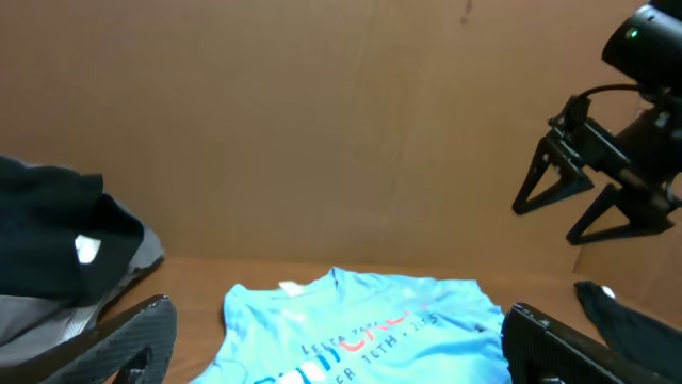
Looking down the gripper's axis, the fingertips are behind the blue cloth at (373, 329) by 29.1cm.
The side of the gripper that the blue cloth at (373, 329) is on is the right.
